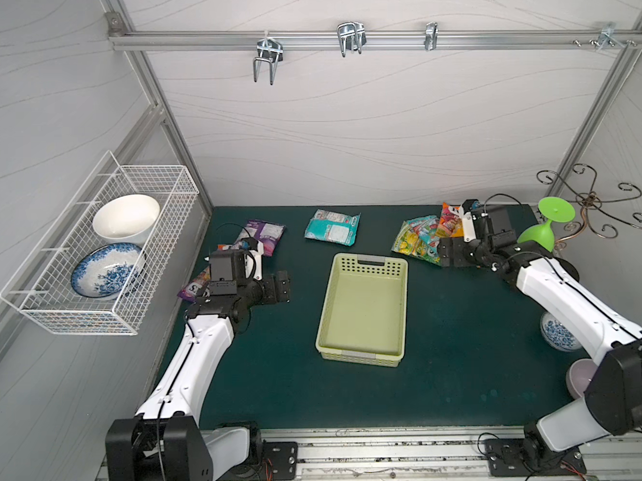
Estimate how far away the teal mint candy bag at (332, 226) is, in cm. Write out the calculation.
Edges: (308, 222), (357, 230)
Physical span: about 17.2 cm
Apparent span = sqrt((357 - 308)^2 + (230 - 222)^2) = 50 px
Focal length: about 350 px
Distance from the camera = focal length * physical span / apparent span = 350 * 17.2 / 50 = 120.4 cm
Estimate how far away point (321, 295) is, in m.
0.924
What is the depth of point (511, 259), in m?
0.597
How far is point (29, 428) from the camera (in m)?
0.590
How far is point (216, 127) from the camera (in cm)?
101.8
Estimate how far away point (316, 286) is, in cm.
93.7
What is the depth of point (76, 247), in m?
0.652
